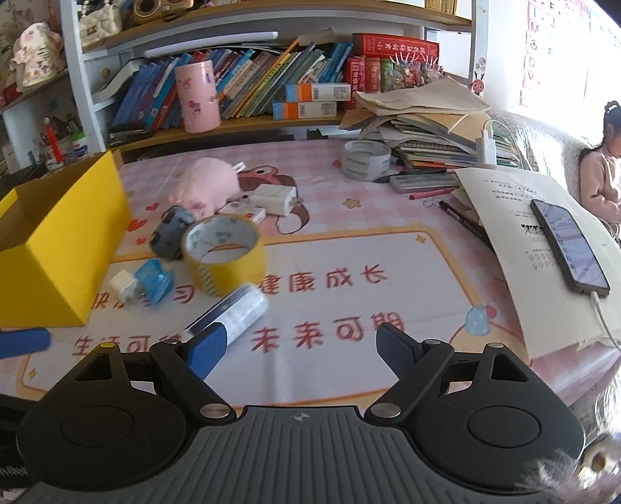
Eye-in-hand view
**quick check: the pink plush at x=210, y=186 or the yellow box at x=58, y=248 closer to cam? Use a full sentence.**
Between the pink plush at x=210, y=186 and the yellow box at x=58, y=248, the lens is nearest to the yellow box.

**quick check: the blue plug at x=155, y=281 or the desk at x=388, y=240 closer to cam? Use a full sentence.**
Between the blue plug at x=155, y=281 and the desk at x=388, y=240, the lens is nearest to the blue plug.

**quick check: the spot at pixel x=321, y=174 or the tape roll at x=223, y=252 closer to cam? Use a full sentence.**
Between the spot at pixel x=321, y=174 and the tape roll at x=223, y=252, the lens is nearest to the tape roll at x=223, y=252.

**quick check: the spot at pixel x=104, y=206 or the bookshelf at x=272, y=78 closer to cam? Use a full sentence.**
Between the spot at pixel x=104, y=206 and the bookshelf at x=272, y=78, the lens is nearest to the spot at pixel x=104, y=206.

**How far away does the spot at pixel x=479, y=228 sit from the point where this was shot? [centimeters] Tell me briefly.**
The depth of the spot at pixel x=479, y=228 is 32.0 centimeters.

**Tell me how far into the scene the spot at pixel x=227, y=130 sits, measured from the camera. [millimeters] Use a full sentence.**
The spot at pixel x=227, y=130 has a depth from the camera of 587 millimeters.

